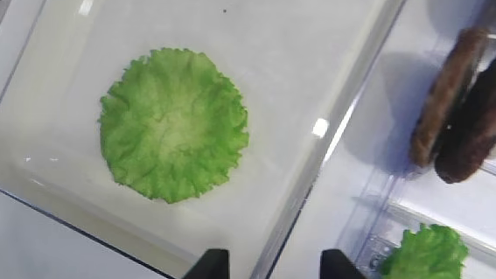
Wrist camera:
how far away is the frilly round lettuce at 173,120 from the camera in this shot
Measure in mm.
327 mm.
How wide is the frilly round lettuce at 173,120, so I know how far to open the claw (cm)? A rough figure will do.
11 cm.
